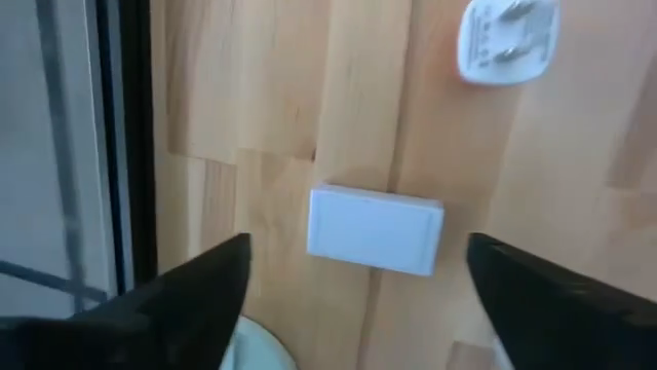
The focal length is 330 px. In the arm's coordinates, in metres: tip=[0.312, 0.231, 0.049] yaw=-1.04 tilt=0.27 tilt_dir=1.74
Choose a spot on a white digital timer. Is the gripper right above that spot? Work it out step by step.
White digital timer: at (377, 231)
Going straight down, the gripper lands at: (380, 201)
Gap right in the picture ≈ -0.001 m
Gap up in the picture ≈ -0.016 m
Picture right, in the arm's axes = (cos(yaw), sin(yaw)) = (cos(-1.04), sin(-1.04)) = (0.506, -0.862)
Picture up, in the arm's axes = (-sin(yaw), cos(yaw)) = (0.862, 0.506)
Move = gap right × picture right + gap up × picture up = -0.001 × (0.506, -0.862) + (-0.016) × (0.862, 0.506) = (-0.014, -0.007) m
Goal = tip + move = (0.312, 0.231) + (-0.014, -0.007) = (0.298, 0.224) m
Distance to move = √((-0.014)² + (-0.007)²) = 0.016 m
Lined up (within 0.02 m)? 0.016 < 0.02, so yes
